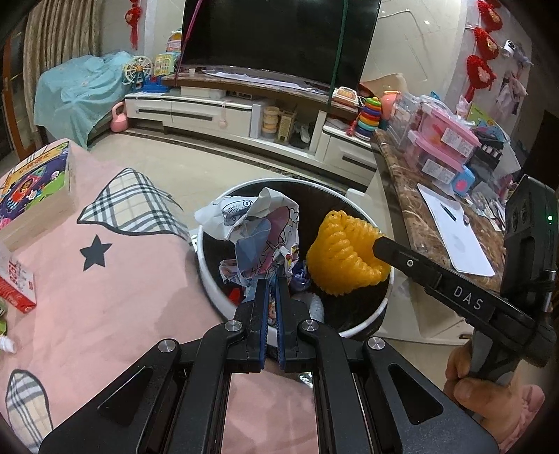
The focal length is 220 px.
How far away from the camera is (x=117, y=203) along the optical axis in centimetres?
23.6

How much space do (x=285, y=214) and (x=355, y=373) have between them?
0.08m

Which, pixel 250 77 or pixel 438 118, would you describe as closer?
pixel 438 118

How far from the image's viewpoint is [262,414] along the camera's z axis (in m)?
0.12

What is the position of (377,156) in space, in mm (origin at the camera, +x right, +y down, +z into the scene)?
(377, -257, 655)

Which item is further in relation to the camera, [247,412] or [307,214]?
[307,214]

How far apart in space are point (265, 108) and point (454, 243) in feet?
3.73

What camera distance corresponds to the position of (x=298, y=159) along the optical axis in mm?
1174

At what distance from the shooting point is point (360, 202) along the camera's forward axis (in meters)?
0.92

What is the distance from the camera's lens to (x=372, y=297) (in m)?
0.20

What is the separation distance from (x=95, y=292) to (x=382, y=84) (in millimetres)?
1397

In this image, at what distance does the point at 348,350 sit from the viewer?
0.07m

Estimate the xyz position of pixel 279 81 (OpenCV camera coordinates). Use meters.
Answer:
(0.061, -0.878, 1.055)

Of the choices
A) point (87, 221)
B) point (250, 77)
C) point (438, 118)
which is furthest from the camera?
point (250, 77)

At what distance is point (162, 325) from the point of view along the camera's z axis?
0.511 feet

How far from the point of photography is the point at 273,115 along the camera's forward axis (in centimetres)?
111.4

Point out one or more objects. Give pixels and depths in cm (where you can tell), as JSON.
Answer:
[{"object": "yellow foam net", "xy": [344, 257]}, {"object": "crumpled printed paper", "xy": [260, 232], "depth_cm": 11.0}, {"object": "bin", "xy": [210, 258], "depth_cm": 18.0}]

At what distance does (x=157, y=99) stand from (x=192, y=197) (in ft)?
2.90
